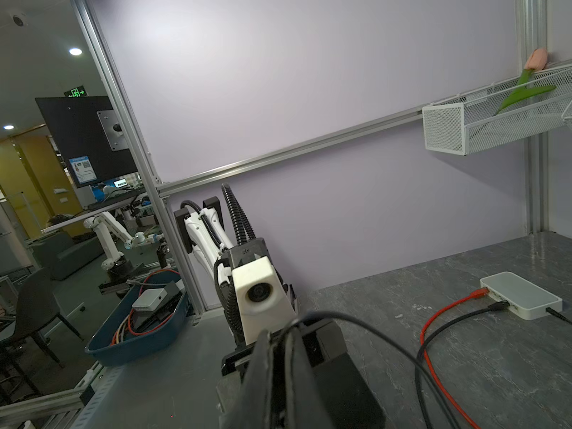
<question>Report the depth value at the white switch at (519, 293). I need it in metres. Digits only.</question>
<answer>0.497</answer>
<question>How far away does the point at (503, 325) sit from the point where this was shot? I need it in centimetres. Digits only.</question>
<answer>47.1</answer>
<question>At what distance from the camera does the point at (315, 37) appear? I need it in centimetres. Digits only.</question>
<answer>58.5</answer>
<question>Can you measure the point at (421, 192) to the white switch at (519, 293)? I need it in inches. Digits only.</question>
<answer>11.8</answer>
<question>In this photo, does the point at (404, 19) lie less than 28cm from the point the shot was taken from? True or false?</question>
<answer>False</answer>
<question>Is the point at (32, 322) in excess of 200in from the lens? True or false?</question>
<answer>False</answer>
